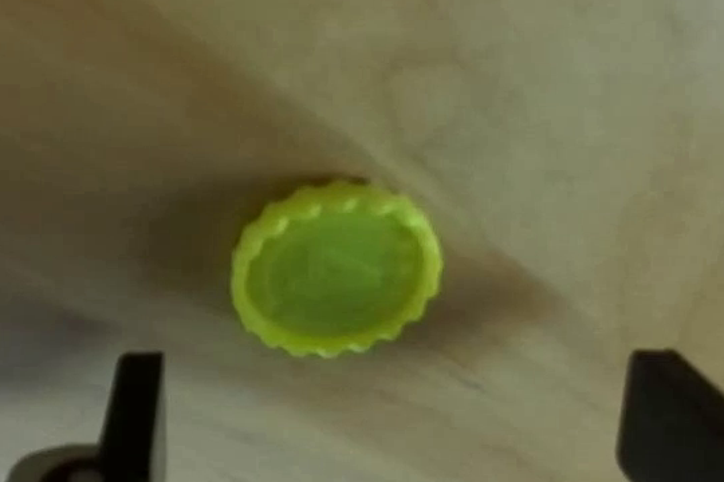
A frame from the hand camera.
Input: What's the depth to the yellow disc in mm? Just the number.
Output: 150
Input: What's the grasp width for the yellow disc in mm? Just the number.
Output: 33
